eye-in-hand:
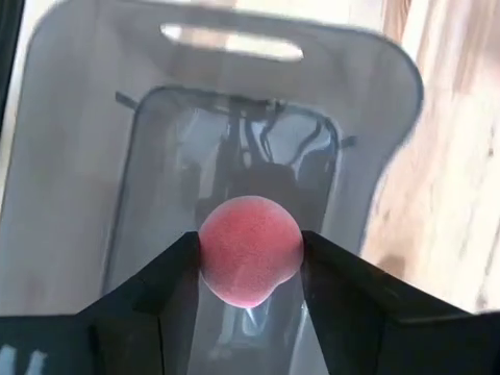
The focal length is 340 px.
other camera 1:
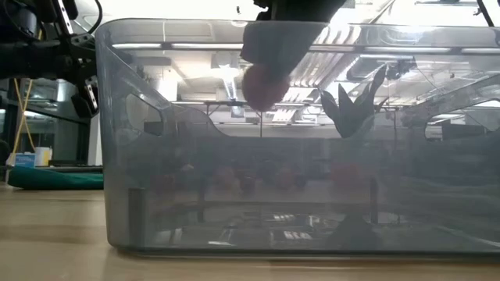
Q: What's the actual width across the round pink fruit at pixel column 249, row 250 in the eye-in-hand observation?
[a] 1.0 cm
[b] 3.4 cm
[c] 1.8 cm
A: b
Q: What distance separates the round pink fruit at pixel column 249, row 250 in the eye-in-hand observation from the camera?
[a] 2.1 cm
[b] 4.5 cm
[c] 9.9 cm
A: c
